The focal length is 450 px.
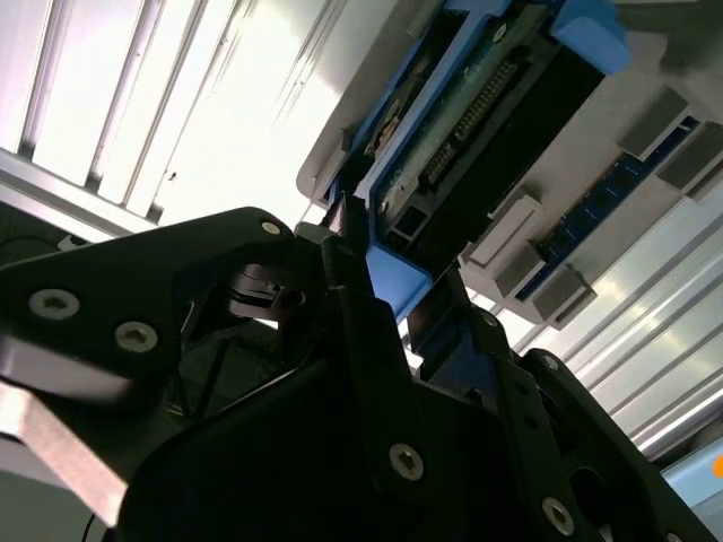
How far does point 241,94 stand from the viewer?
25.2cm

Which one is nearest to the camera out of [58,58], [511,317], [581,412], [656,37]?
[581,412]

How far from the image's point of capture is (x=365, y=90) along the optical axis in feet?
0.81

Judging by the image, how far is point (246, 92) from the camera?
252 millimetres

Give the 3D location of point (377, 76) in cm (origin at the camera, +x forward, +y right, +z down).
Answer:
(24.3, 1.0, -10.5)

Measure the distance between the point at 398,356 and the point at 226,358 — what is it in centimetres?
133.7

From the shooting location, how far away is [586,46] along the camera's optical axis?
0.305ft

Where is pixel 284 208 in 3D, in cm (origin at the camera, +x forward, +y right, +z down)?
(28.9, -4.8, -3.9)

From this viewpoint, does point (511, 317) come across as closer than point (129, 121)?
No

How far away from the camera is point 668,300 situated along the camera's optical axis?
1.071ft

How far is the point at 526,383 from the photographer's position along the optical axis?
96mm

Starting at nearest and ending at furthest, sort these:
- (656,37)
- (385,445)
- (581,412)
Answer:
(385,445) → (581,412) → (656,37)

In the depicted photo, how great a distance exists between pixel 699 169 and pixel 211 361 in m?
1.25

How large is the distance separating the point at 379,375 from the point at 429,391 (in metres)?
0.02

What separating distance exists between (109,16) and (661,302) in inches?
15.68

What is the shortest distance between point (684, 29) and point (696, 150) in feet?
0.55

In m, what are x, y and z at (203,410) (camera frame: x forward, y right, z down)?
(1.136, -0.395, 0.360)

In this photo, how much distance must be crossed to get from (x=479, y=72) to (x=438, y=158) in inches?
0.93

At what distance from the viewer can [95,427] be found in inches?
2.40

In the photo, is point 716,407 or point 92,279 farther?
point 716,407

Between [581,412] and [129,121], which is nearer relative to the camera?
[581,412]

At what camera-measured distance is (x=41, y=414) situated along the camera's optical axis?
0.06 meters

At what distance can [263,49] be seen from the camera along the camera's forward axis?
9.45 inches
